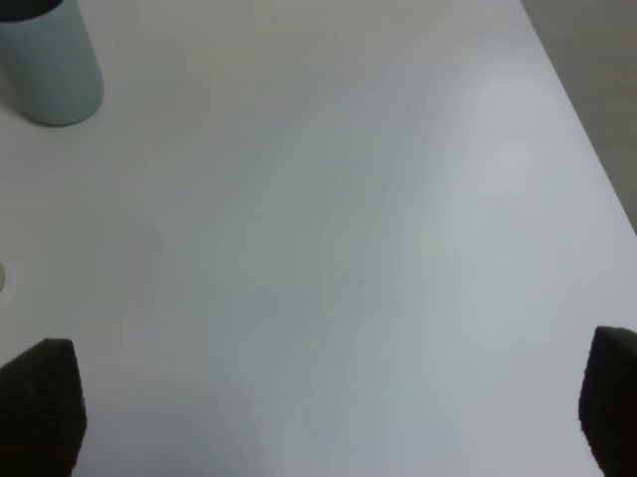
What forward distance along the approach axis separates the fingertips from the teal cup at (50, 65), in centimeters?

I'd say 35.7 cm.

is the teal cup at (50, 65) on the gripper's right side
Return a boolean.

false

